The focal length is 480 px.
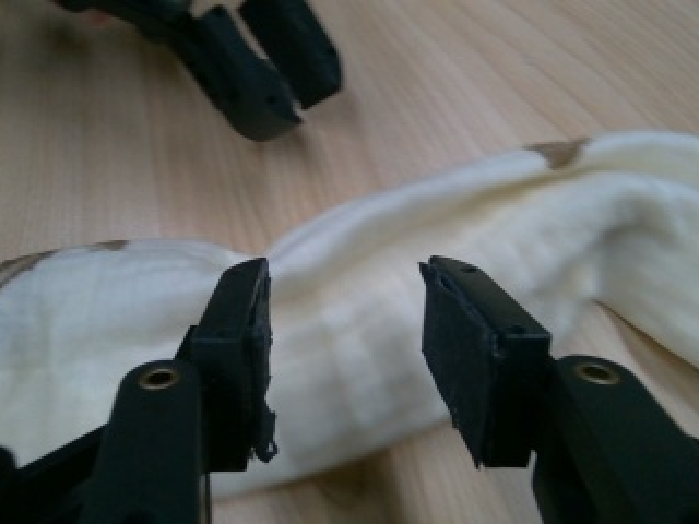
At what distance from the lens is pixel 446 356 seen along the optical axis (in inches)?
3.31

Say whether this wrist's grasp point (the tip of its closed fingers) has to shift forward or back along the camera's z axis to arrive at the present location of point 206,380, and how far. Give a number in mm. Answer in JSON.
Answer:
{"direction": "back", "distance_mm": 46}

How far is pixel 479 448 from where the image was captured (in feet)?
0.235

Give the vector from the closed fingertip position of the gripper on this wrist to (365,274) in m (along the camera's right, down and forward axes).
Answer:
(0.006, -0.003, 0.018)

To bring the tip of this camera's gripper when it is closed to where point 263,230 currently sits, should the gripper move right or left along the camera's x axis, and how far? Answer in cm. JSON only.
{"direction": "left", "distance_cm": 2.7}

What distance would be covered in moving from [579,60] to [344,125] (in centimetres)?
9.7

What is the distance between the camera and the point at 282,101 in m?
0.149

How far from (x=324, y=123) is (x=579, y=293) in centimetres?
10.3

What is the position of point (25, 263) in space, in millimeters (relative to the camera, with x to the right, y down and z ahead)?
(-108, 0, 148)

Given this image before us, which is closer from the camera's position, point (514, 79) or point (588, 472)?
point (588, 472)

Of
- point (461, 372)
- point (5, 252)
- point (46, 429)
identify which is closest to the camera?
point (461, 372)

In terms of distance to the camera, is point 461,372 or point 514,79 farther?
point 514,79

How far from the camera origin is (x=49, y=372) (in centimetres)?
13.1

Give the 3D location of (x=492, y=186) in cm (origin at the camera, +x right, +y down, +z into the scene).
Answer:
(4.1, -2.2, 14.2)

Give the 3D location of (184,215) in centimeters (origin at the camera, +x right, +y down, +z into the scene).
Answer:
(-5.6, -1.6, 15.7)

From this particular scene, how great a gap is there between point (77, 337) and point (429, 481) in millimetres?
108

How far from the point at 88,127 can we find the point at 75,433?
0.386 ft

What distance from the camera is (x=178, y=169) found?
16.7 centimetres

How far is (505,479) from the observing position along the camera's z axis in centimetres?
11.9

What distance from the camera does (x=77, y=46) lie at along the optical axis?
0.202m

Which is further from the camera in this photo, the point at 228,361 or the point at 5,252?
the point at 5,252

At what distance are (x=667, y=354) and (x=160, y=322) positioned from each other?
144mm

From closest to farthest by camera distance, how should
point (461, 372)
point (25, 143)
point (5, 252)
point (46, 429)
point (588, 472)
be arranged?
point (588, 472) → point (461, 372) → point (46, 429) → point (5, 252) → point (25, 143)

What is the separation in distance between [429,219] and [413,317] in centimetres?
3.1

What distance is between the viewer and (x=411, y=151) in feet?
0.559

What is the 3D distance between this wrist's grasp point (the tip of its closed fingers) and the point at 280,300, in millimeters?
24

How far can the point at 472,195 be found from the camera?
13.8cm
